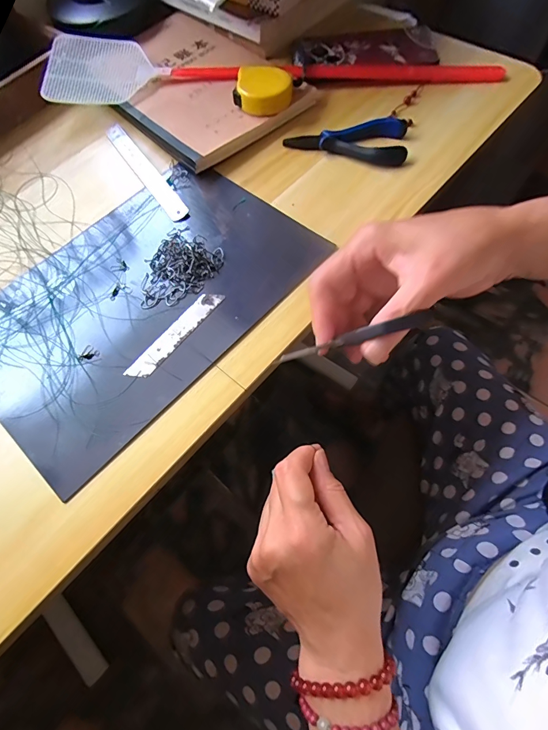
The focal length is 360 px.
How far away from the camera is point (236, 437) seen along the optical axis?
3.479 feet

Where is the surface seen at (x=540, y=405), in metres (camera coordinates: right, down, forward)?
(0.811, 0.124, 1.137)

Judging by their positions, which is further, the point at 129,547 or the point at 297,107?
the point at 129,547

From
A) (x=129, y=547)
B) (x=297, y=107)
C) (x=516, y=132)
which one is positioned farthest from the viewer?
(x=516, y=132)

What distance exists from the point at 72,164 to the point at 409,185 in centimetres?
35.8

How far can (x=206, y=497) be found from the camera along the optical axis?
1.024 metres

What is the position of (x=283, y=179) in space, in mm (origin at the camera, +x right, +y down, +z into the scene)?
(9, -189, 384)

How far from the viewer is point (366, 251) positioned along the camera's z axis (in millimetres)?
248

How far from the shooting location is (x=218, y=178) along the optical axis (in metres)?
0.385

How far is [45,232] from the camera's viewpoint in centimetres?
36.2

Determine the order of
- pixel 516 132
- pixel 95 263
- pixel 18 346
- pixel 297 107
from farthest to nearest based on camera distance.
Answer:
pixel 516 132
pixel 297 107
pixel 95 263
pixel 18 346

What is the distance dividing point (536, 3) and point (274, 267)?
988 millimetres

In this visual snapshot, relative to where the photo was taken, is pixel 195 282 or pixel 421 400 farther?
pixel 421 400

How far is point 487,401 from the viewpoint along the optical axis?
0.548 metres

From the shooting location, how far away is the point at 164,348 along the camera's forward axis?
297 mm

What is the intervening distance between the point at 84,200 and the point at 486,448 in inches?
23.13

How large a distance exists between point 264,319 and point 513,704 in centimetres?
27.7

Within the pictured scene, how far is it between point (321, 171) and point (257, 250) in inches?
4.70

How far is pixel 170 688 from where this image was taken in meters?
0.823

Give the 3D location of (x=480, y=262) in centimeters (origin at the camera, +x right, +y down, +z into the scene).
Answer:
(12.6, -6.2, 23.3)

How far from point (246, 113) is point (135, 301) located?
0.809 feet

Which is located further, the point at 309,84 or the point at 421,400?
the point at 421,400

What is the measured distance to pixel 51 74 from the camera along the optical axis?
423 mm
